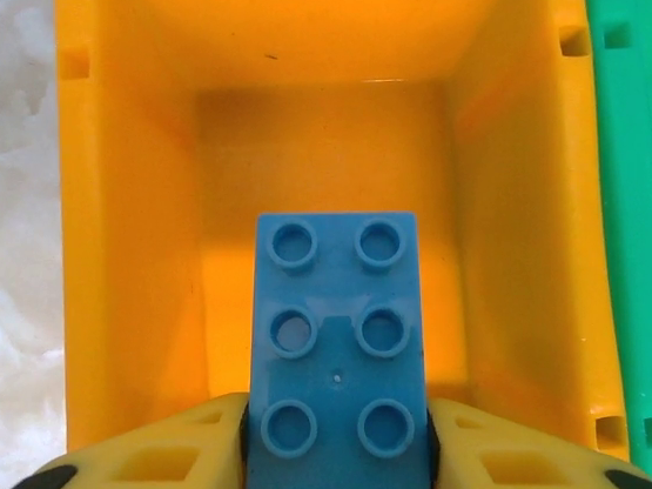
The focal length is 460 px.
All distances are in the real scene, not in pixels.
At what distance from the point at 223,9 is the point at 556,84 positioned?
9.0 cm

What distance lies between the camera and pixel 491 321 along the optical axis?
0.15 metres

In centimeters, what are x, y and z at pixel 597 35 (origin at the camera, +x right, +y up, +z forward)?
(6.2, 4.8, 10.4)

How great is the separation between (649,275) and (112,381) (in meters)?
0.12

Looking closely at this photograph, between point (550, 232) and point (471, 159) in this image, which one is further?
point (471, 159)

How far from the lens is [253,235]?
0.17m

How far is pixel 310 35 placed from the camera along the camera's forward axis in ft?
0.47

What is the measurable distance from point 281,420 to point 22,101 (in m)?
0.17

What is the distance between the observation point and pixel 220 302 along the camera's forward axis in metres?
0.17

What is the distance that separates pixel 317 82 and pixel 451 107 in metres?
0.05

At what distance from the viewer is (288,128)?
0.18 meters

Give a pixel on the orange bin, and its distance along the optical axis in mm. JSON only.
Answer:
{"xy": [121, 260], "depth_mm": 111}

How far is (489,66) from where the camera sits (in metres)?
0.14

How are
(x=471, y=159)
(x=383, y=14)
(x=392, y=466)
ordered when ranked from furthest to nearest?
(x=471, y=159) → (x=383, y=14) → (x=392, y=466)

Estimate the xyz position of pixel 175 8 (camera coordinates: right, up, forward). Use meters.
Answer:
(-0.041, 0.065, 0.128)

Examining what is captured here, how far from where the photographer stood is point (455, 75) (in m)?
0.17

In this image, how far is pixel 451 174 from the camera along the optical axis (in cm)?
17.6

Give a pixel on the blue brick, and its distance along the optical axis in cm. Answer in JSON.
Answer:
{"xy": [338, 367], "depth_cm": 8.1}
